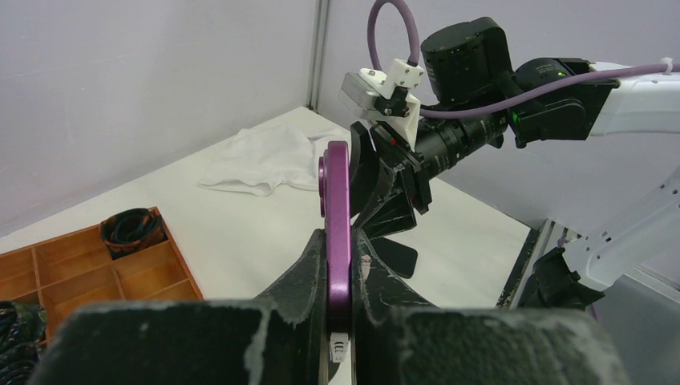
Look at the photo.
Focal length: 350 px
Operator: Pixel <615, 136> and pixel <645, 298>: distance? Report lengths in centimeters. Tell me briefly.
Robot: Going straight from pixel <615, 136> to pixel <645, 298> covers 32.6 centimeters.
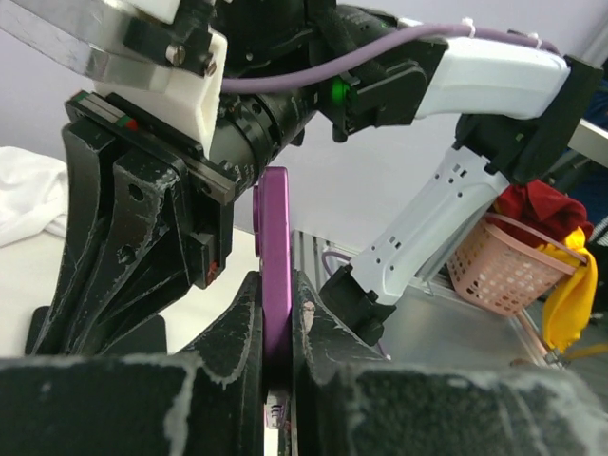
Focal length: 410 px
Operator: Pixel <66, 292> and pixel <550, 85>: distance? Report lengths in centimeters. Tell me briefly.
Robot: Going straight from pixel <66, 292> to pixel <550, 85> covers 40.2 centimeters.
